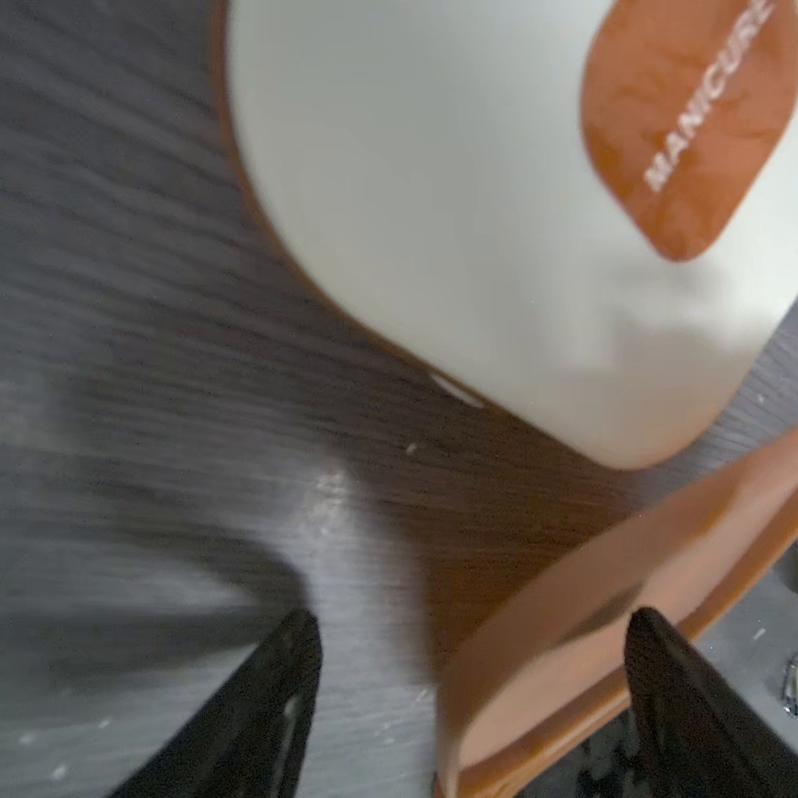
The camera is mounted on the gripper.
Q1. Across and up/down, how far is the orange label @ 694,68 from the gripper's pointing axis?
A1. Right 0.033m, up 0.097m

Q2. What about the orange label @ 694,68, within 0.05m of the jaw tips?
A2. No

